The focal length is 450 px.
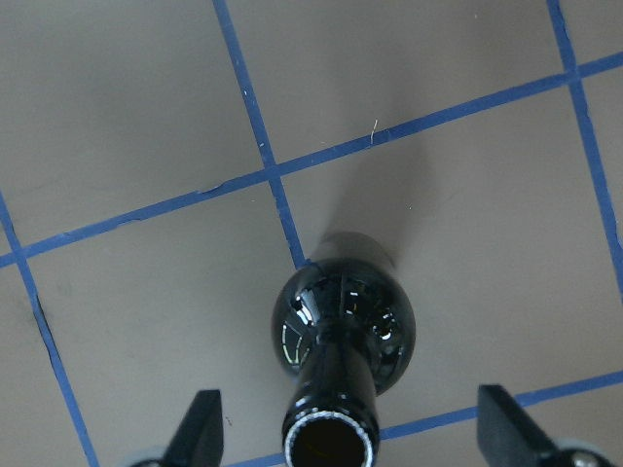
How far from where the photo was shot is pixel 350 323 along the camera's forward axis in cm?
19.5

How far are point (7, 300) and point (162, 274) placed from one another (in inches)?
5.91

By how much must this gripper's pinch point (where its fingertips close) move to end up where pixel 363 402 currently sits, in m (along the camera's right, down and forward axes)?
(0.004, -0.006, -0.018)

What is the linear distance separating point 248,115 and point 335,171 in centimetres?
8.4

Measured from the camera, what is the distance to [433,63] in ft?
1.137

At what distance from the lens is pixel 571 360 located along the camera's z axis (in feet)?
1.184

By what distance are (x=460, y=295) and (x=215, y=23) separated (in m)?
0.294

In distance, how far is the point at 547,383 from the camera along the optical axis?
0.365 m

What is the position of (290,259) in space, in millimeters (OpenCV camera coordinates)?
(-22, 24, 375)

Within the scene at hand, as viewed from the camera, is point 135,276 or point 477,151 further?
point 135,276

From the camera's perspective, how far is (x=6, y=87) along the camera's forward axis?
38.3cm

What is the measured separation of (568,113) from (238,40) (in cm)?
26.3

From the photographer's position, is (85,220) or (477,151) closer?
(477,151)

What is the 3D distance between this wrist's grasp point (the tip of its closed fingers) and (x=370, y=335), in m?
0.043

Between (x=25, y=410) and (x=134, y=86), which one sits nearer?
(x=134, y=86)

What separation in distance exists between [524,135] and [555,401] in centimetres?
21.6

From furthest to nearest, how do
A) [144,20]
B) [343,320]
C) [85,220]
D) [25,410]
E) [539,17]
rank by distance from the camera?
[25,410] → [85,220] → [144,20] → [539,17] → [343,320]

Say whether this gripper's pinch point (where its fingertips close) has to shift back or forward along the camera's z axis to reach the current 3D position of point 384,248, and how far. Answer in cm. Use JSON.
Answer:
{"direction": "forward", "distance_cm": 20.7}

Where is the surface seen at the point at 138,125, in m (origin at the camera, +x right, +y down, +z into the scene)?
(-0.149, -0.088, 0.375)

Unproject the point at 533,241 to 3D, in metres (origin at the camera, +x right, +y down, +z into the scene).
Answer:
(0.170, 0.009, 0.354)

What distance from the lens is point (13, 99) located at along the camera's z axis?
38.4cm

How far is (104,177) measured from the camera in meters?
0.383

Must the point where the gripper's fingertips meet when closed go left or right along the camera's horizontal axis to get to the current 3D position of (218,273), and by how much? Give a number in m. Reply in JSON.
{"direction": "left", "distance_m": 0.095}

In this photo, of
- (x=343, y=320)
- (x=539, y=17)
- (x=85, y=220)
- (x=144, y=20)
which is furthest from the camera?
(x=85, y=220)

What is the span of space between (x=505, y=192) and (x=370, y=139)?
11.3 centimetres

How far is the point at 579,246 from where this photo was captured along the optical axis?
1.150 ft

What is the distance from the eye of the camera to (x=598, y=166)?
0.343m
